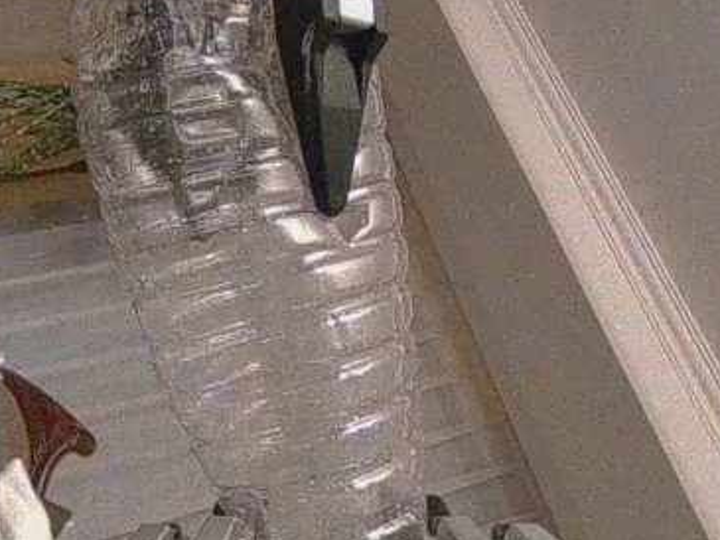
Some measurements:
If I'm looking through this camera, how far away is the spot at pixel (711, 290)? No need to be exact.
217cm

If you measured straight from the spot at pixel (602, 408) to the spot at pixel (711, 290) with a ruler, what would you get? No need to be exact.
44cm

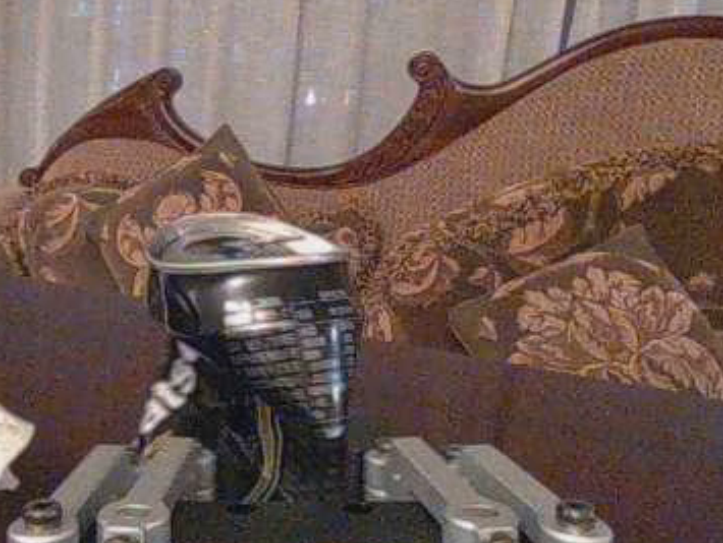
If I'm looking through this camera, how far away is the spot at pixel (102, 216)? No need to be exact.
145cm

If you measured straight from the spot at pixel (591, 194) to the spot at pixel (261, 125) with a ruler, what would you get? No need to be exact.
119cm

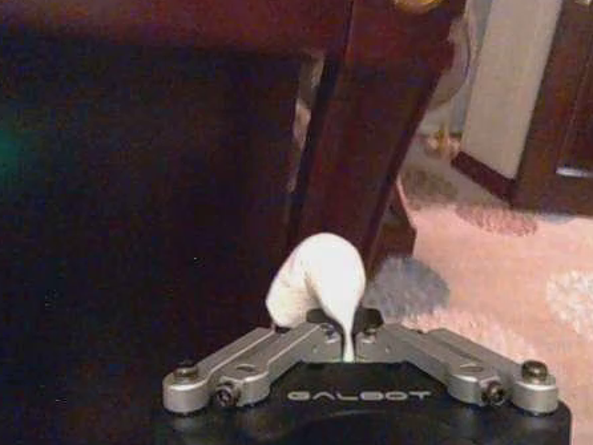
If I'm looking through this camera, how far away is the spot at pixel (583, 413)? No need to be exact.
101cm

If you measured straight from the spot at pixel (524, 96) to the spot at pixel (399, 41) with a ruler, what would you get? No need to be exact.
188cm

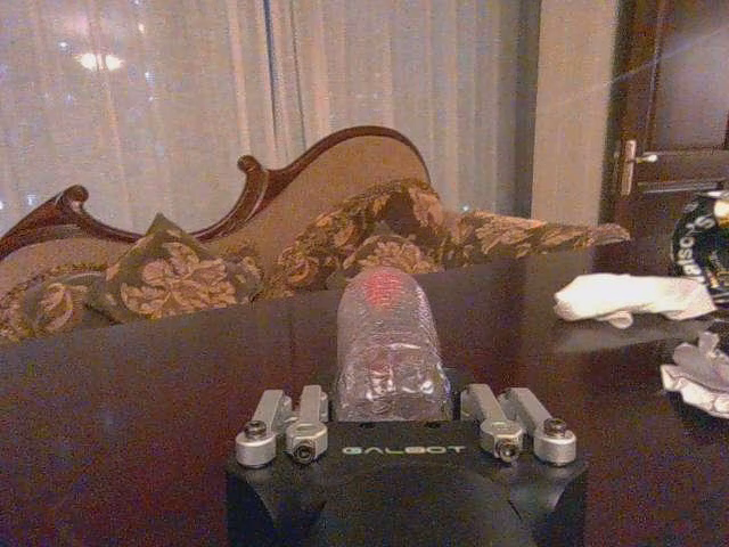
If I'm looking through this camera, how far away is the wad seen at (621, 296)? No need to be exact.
39cm

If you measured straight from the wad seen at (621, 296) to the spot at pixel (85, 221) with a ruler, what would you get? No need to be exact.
157cm

